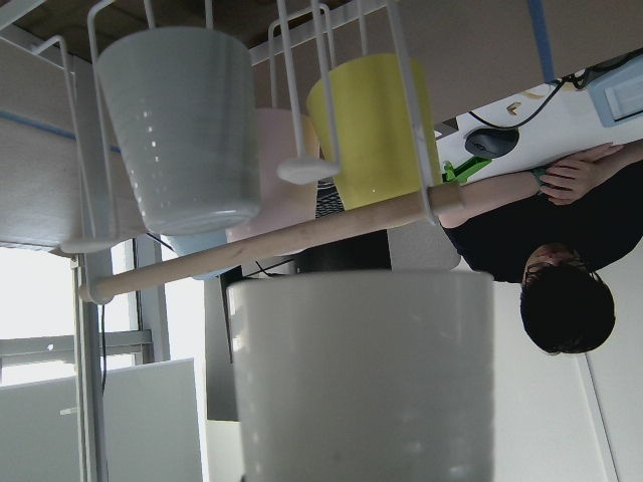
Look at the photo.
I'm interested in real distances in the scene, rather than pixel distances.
Q: distance from point (346,149) to point (466,403)? Roughly is fine. Answer in a sentence.
A: In the real scene, point (346,149) and point (466,403) are separated by 19 cm, point to point.
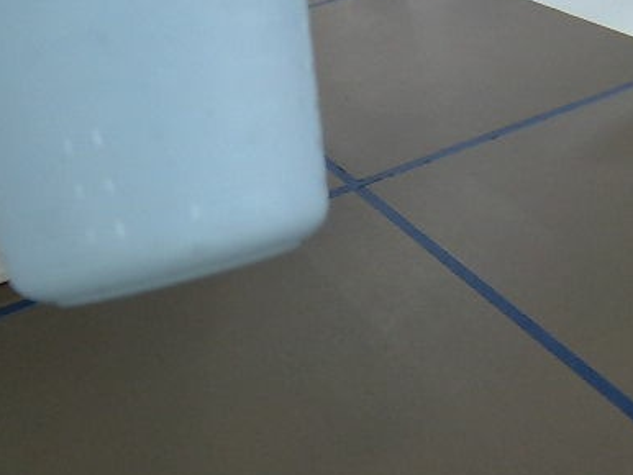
Q: distance from point (238,398) to point (437,10)? Roughly is fine. Answer in a sentence.
A: In the real scene, point (238,398) and point (437,10) are separated by 65 cm, point to point.
